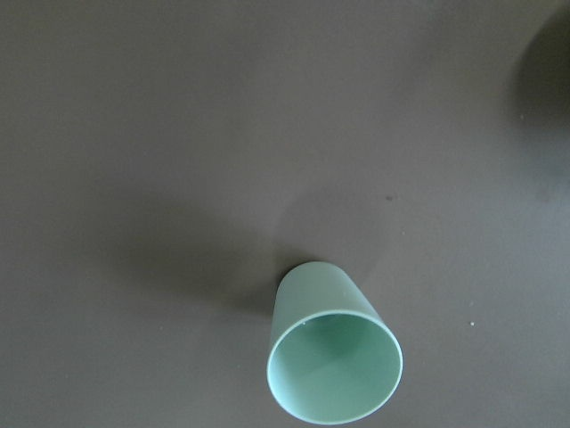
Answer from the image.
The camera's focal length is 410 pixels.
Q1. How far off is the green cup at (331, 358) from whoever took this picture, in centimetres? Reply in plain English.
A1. The estimated depth of the green cup at (331, 358) from the camera is 27.3 cm.

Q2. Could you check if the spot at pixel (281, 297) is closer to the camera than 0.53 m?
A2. yes

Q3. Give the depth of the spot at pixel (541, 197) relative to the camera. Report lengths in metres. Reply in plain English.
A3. The distance from the camera to the spot at pixel (541, 197) is 0.296 m.

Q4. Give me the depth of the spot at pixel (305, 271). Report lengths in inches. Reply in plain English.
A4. The spot at pixel (305, 271) appears at a camera distance of 11.1 in.

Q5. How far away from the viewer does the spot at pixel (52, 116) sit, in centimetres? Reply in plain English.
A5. From where the picture was taken, the spot at pixel (52, 116) is about 25.5 cm away.

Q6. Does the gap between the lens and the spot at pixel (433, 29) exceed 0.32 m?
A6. no

